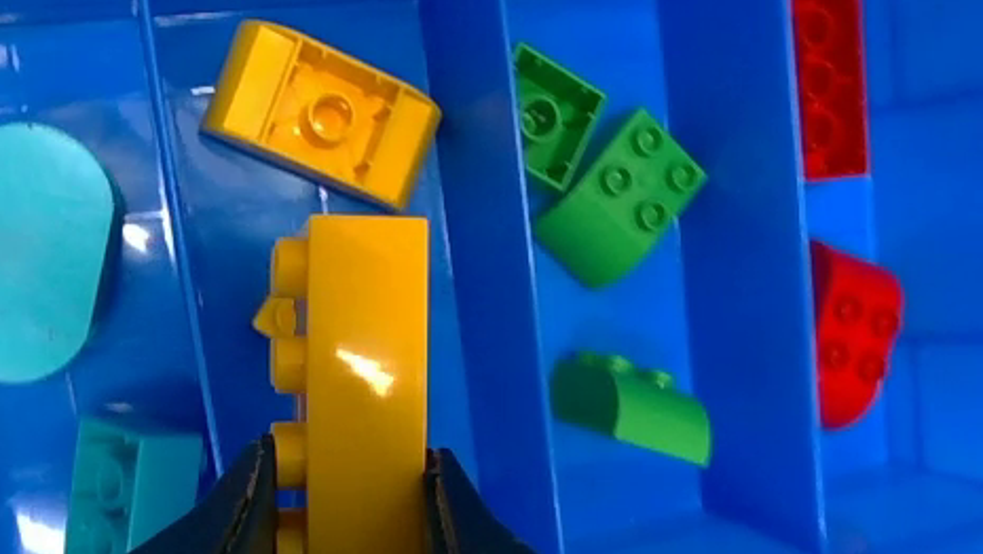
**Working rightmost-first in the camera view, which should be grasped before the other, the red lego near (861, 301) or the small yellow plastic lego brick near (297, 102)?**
The red lego.

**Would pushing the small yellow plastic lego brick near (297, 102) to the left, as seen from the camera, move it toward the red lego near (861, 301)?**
No.

